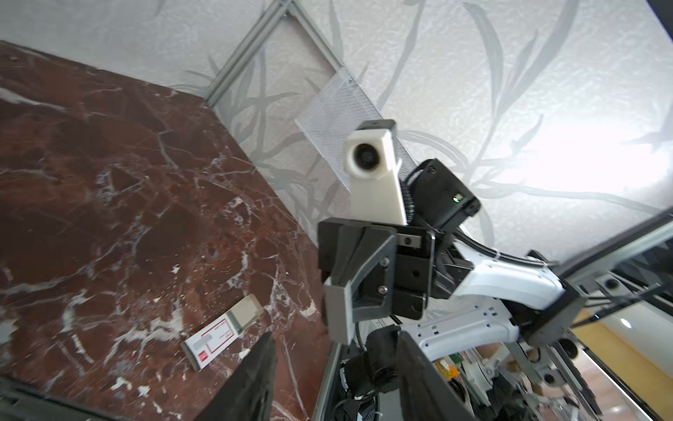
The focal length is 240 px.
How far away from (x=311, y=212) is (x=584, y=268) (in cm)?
75.4

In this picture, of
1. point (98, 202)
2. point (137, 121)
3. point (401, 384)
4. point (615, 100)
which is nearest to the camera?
point (401, 384)

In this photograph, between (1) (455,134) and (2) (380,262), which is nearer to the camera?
(2) (380,262)

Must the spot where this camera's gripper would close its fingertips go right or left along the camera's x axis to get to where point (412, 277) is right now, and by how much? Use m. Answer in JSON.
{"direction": "right", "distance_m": 0.064}

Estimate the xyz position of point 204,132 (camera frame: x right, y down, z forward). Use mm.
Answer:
(-342, -189, 615)

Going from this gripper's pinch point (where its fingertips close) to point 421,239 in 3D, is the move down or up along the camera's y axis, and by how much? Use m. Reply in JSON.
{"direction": "up", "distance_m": 0.028}

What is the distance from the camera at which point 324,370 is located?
46.9 cm

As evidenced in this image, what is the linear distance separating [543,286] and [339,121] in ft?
1.644

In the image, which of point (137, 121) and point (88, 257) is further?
point (137, 121)

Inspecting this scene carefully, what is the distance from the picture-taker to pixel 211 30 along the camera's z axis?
59.5cm

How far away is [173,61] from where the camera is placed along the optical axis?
585mm

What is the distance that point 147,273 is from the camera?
316 mm

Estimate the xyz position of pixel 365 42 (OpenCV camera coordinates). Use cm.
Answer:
(8.3, -42.8, 64.6)

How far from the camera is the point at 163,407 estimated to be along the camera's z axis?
0.253 meters

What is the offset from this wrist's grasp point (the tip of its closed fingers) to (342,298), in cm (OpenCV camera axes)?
(0.5, -0.5, 3.6)

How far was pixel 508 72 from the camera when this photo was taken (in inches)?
23.40

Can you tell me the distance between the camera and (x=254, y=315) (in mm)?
402

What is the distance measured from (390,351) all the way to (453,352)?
10.7 cm

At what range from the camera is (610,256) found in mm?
590

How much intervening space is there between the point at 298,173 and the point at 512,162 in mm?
607

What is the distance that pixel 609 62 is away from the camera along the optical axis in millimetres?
551

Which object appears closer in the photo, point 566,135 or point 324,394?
point 324,394

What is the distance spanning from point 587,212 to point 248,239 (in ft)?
2.820

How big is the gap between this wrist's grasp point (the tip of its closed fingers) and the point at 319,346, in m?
0.458

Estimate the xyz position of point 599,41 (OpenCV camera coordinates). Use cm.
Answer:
(61.4, -36.5, 54.8)

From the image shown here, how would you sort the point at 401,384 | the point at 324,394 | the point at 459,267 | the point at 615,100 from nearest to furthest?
the point at 401,384, the point at 459,267, the point at 324,394, the point at 615,100

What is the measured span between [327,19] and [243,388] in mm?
794
